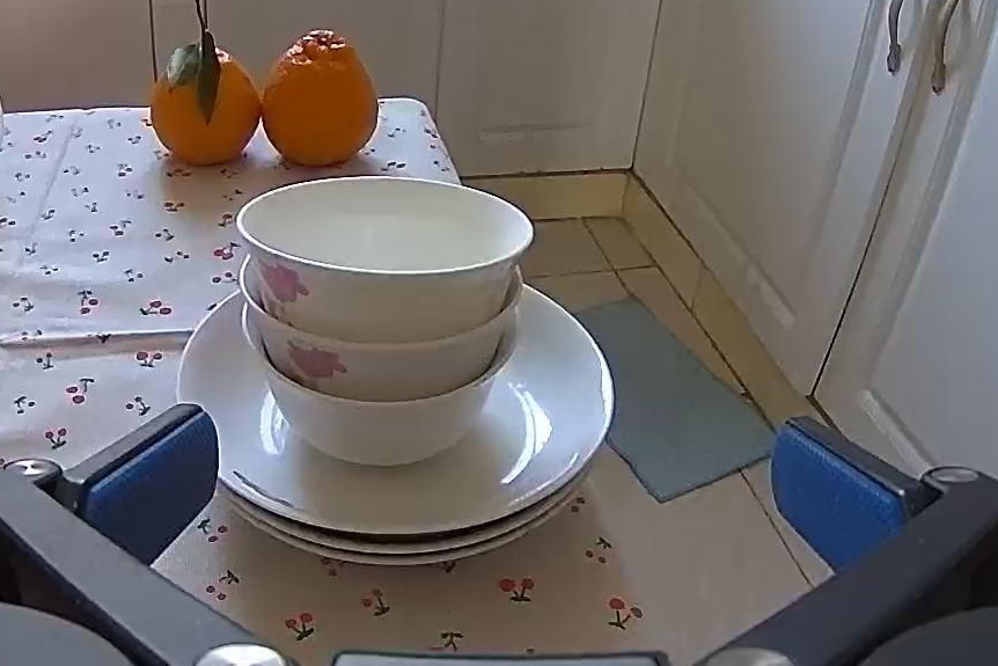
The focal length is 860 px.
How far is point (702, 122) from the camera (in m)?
1.356
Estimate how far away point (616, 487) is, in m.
1.077
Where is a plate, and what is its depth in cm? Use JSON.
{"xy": [542, 425], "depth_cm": 36.3}
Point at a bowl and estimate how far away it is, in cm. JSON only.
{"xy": [413, 290], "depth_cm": 28.3}
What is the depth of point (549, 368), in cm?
39.2
